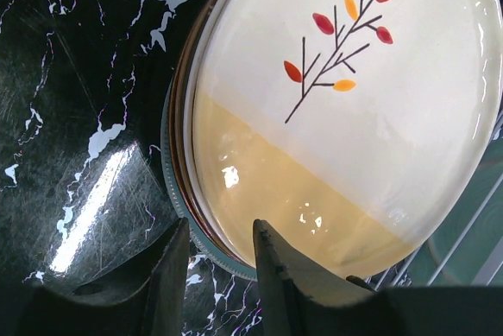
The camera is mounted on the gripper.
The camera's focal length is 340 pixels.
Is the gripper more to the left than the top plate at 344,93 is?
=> Yep.
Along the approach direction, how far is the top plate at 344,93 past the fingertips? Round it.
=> Roughly 7 cm.
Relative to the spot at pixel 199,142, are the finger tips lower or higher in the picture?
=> Lower.
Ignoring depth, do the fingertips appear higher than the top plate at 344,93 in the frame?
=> Nope.
